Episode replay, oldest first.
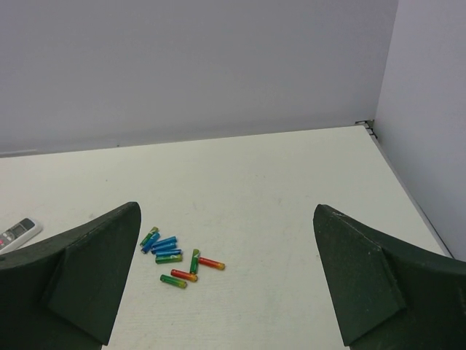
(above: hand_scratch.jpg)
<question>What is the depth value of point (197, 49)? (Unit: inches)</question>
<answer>25</answer>
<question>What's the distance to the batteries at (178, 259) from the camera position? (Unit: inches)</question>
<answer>18</answer>
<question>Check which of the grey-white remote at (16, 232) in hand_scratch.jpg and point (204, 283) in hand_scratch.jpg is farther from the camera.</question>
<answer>grey-white remote at (16, 232) in hand_scratch.jpg</answer>
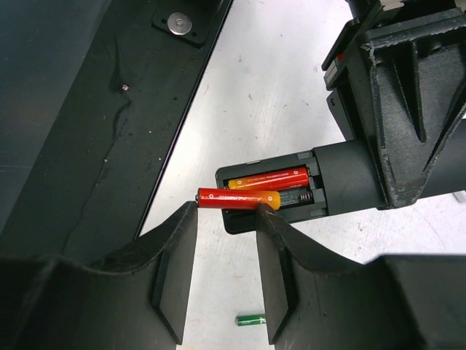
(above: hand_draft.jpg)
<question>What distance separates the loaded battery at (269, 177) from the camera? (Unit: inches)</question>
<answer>6</answer>
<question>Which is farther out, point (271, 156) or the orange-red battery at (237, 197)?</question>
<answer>point (271, 156)</answer>
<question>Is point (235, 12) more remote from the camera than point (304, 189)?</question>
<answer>Yes.</answer>
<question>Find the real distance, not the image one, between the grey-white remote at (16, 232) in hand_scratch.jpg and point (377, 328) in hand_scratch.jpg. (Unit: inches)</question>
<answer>26</answer>
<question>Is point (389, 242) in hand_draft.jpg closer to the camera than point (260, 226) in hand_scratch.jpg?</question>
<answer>Yes.</answer>
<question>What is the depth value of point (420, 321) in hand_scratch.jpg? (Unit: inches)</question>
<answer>3</answer>
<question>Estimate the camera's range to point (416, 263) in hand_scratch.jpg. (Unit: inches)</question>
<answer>3</answer>
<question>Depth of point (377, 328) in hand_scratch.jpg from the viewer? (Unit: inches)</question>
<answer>3</answer>
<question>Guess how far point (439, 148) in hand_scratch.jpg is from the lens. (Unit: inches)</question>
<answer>19</answer>
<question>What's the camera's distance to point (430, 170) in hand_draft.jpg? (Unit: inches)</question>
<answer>6</answer>
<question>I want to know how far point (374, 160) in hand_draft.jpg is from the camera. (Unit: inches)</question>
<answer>6</answer>
